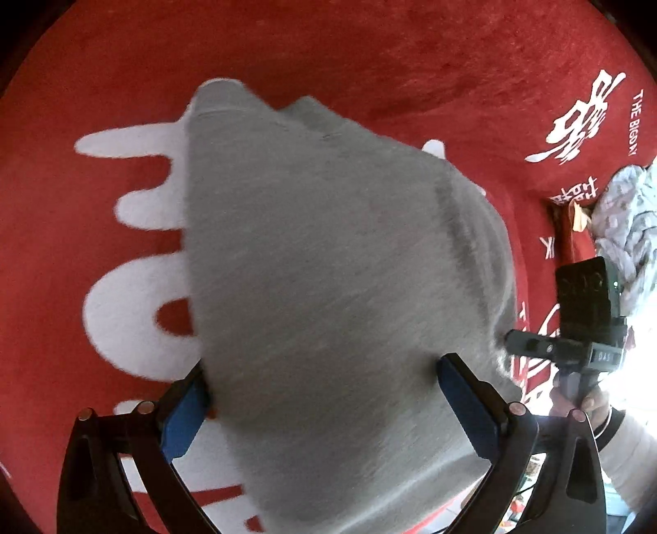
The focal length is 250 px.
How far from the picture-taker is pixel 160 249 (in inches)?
4.57

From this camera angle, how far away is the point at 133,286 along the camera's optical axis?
10.6 cm

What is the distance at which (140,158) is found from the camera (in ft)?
0.353

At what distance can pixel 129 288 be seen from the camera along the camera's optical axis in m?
0.105

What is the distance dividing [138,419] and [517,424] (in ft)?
0.388

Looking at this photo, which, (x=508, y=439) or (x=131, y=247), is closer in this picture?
(x=508, y=439)

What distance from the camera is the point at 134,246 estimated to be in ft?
0.359

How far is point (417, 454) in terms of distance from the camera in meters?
0.107

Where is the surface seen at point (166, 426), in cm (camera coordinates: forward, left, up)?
(5.5, 4.9, -4.5)

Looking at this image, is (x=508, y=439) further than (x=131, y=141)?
No

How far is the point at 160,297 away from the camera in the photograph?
0.369ft

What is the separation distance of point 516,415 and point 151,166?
0.674 feet

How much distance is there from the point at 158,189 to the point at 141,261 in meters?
0.043

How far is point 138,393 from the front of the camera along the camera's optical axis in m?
0.100

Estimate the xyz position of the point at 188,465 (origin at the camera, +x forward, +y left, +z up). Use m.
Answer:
(0.096, 0.079, -0.104)

